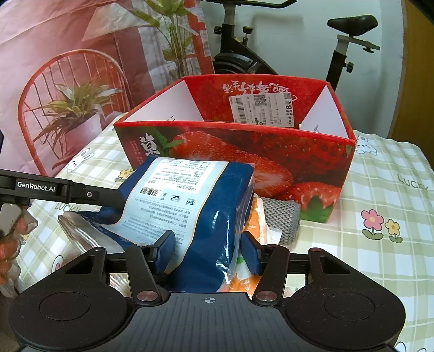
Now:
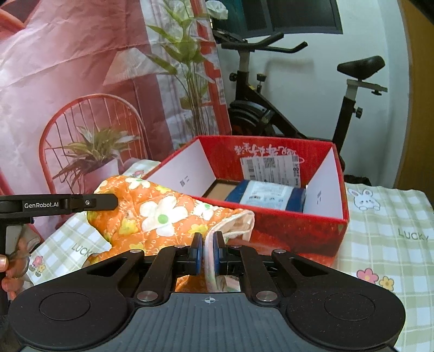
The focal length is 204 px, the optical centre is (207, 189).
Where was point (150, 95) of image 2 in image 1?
[132, 47]
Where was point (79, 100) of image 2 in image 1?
[58, 57]
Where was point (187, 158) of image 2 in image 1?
[172, 99]
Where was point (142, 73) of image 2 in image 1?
[123, 27]
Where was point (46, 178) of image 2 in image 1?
[26, 141]
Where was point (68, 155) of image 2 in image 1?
[48, 114]
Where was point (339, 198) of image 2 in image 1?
[341, 125]
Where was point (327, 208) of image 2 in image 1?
hidden
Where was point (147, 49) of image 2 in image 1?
[128, 3]
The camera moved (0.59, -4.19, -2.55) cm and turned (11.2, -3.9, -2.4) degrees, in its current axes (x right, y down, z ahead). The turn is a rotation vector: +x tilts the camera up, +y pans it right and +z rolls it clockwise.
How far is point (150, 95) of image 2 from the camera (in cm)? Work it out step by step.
Same point in image 1: (132, 47)
Lens distortion: too large to triangulate
Estimated depth ≈ 70.4 cm
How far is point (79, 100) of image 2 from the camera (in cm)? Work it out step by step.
Same point in image 1: (58, 57)
Lens distortion: too large to triangulate
Estimated depth ≈ 50.9 cm
